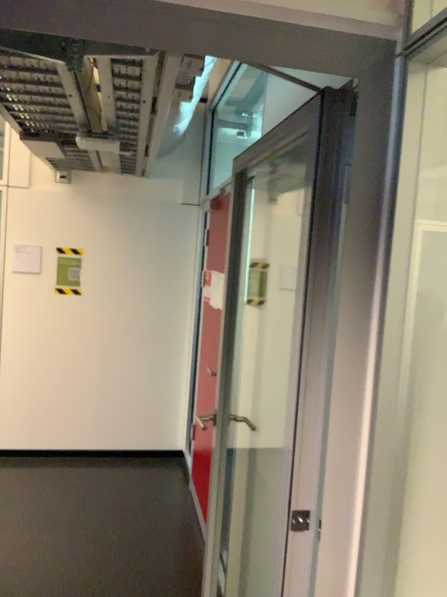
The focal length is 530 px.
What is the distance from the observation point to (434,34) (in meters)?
1.05

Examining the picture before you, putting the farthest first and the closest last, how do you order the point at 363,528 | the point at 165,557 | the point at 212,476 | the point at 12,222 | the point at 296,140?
the point at 12,222 > the point at 165,557 > the point at 212,476 > the point at 296,140 > the point at 363,528

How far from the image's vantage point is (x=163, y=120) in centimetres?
243

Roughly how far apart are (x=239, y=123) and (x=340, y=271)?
10.1 feet

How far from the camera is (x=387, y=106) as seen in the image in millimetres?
1155

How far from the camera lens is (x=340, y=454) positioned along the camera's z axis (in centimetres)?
122

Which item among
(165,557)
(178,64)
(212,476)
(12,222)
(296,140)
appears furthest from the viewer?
(12,222)

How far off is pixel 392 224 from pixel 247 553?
5.39 feet

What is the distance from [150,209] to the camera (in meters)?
4.34

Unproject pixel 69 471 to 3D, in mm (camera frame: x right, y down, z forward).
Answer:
(-1177, 1322, 4069)

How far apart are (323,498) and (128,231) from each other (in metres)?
3.36

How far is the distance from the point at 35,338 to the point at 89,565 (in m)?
1.94

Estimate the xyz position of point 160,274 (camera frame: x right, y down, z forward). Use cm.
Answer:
(-52, -20, 438)

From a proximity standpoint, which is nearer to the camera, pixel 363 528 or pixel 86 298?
pixel 363 528

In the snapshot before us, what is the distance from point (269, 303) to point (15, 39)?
1229 mm

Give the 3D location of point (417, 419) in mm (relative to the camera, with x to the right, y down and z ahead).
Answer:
(456, 285, 1253)

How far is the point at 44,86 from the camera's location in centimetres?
208

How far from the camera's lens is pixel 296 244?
1976 millimetres

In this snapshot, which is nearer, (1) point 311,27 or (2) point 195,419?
(1) point 311,27

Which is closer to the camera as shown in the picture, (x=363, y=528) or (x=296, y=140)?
(x=363, y=528)

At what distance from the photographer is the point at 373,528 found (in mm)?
1194

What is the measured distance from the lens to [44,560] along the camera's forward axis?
285cm

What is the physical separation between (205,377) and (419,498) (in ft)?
8.87
